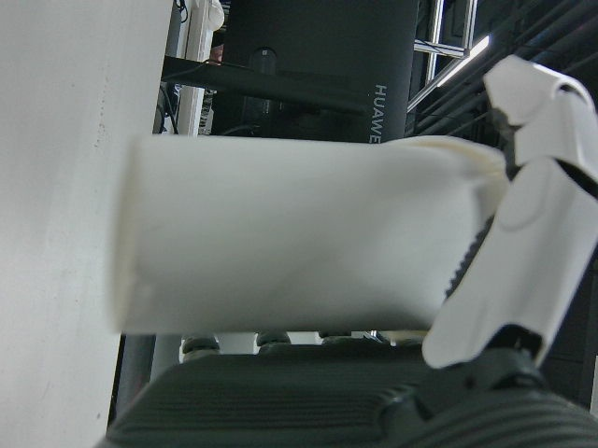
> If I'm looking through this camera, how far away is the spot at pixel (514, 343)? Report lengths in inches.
3.5 in.
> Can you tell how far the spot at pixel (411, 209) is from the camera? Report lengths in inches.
4.6 in.
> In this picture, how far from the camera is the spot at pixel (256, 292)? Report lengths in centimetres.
12.3 cm.
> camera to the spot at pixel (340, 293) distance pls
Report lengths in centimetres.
12.1 cm.
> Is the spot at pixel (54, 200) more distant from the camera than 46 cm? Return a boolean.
False
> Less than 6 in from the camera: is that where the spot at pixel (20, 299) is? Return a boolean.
False
